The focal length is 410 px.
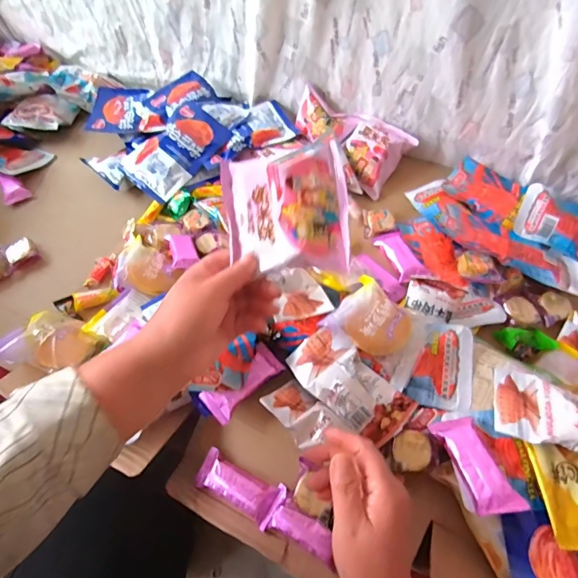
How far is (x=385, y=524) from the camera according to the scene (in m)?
0.317

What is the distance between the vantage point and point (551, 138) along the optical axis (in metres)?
0.568

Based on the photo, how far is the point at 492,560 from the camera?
380 mm

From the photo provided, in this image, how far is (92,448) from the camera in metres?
0.301

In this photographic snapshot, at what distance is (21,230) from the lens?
2.201 ft

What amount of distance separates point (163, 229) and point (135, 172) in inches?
5.59

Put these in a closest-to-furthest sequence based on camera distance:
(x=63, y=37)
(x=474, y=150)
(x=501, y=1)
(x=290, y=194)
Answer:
(x=290, y=194)
(x=501, y=1)
(x=474, y=150)
(x=63, y=37)

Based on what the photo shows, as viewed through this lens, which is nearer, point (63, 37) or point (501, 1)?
point (501, 1)

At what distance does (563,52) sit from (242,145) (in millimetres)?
455

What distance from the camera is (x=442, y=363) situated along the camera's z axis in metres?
0.462

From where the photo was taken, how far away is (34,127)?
77.2cm

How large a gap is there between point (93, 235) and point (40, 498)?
46.8cm

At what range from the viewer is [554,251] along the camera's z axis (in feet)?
1.916

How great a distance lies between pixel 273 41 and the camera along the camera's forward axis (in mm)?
657

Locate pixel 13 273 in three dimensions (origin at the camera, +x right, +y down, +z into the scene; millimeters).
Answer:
(-421, -24, 622)

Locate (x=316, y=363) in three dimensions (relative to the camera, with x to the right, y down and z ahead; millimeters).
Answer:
(32, 86, 475)

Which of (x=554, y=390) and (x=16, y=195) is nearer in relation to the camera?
(x=554, y=390)

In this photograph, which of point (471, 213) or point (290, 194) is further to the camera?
point (471, 213)

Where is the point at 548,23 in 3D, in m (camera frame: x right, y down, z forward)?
(0.311, -0.319, 0.488)

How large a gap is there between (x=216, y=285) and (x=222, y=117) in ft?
1.539

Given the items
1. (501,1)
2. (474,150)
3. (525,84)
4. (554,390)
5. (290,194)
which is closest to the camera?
(290,194)

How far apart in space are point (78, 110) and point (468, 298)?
2.656ft

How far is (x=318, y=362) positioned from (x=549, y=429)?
0.234 metres
